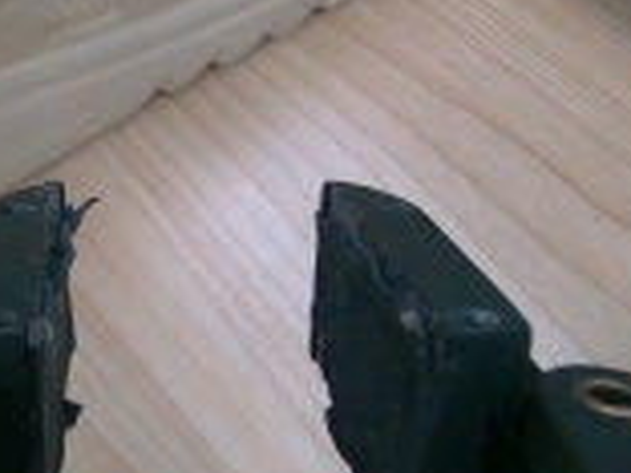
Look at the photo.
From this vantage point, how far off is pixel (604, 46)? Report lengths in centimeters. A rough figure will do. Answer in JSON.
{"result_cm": 23}
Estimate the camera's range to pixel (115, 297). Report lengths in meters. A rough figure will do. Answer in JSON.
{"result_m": 0.20}
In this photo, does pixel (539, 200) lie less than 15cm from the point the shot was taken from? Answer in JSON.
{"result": false}
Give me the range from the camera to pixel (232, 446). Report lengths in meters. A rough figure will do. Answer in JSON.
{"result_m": 0.19}
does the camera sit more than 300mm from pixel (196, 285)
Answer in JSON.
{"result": false}
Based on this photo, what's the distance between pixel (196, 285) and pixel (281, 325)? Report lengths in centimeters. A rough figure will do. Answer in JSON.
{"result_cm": 2}
